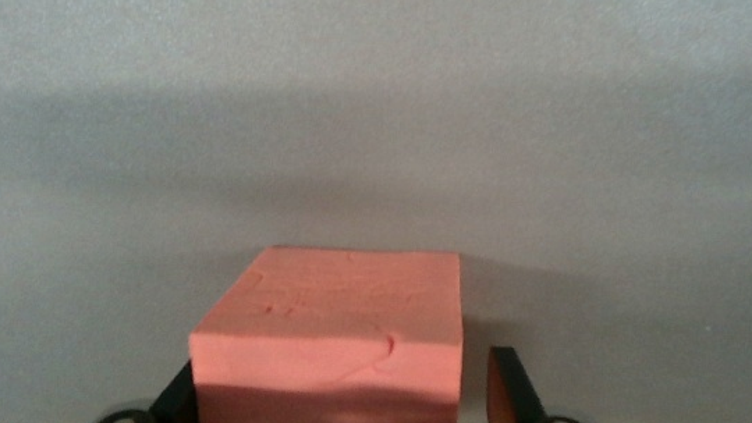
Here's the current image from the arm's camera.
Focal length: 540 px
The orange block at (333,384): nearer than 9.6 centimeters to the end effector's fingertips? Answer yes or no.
Yes
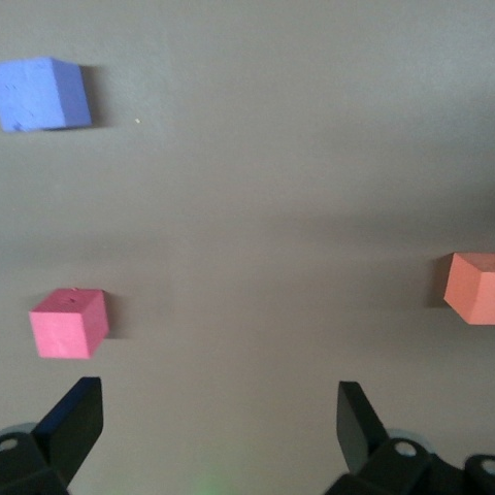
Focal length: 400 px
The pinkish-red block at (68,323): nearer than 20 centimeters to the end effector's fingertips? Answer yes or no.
No
